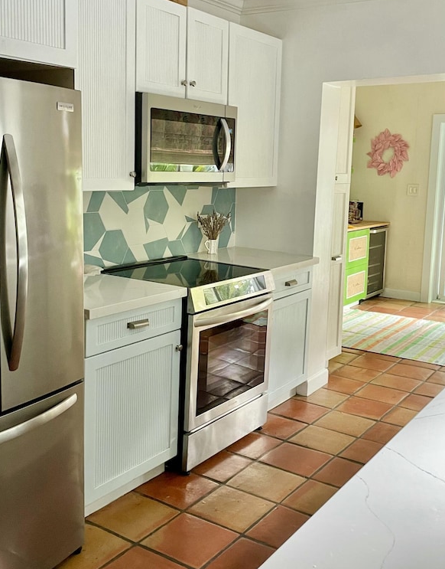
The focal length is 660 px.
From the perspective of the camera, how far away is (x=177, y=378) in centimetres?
304

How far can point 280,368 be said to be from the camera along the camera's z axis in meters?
3.93

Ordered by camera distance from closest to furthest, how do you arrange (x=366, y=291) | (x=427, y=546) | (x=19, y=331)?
1. (x=427, y=546)
2. (x=19, y=331)
3. (x=366, y=291)

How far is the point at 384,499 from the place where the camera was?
116 centimetres

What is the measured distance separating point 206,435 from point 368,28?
2.45 metres

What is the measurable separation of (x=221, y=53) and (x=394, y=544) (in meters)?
3.08

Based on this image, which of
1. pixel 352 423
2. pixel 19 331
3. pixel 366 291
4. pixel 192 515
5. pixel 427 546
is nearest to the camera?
pixel 427 546

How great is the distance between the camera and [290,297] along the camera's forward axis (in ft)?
12.8

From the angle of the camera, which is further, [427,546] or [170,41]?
[170,41]

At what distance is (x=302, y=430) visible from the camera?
3.74 m

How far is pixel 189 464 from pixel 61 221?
1.47 m

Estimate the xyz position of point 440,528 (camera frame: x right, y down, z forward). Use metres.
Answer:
(0.36, 0.40, 1.08)

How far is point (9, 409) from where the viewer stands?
6.85 ft

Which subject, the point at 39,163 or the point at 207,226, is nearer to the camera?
the point at 39,163

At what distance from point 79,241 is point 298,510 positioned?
4.99 feet

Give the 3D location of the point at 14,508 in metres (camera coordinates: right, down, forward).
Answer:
(-0.68, 0.73, 2.14)

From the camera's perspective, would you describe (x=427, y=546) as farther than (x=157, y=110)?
No

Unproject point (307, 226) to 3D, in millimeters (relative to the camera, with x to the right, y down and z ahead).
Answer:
(537, -366, 4138)

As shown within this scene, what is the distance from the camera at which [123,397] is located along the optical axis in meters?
2.74

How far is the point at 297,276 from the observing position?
13.0ft

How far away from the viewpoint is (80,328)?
7.73 ft

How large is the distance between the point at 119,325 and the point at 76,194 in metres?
0.62

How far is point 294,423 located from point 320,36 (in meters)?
2.31
